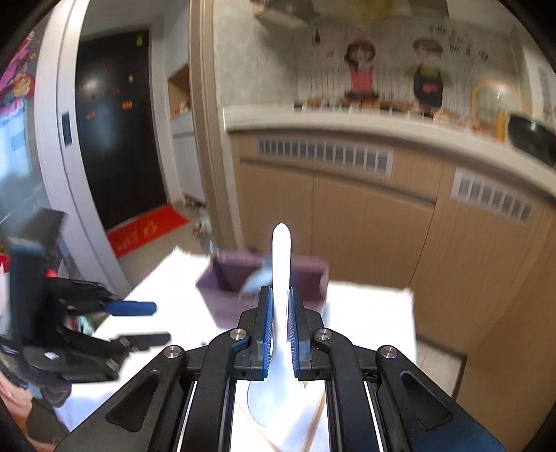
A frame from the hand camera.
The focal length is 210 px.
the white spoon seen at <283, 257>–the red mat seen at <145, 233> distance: 204.1 centimeters
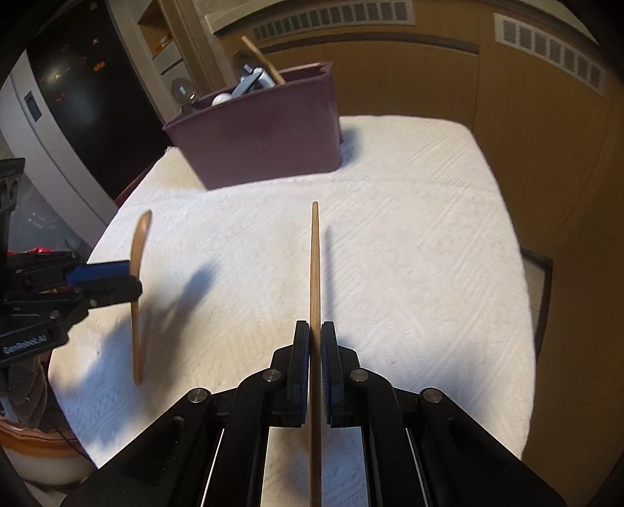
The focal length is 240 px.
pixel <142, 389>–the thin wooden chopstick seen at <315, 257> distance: 19.0 centimeters
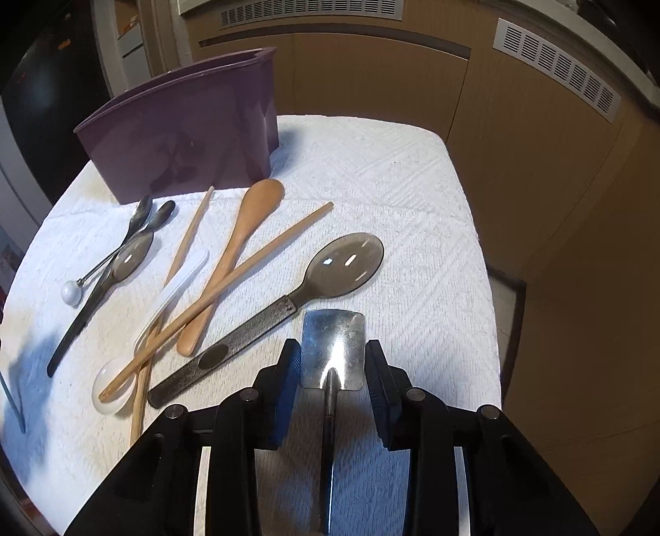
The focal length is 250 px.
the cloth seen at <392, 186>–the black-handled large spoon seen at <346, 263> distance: 9.5 centimeters
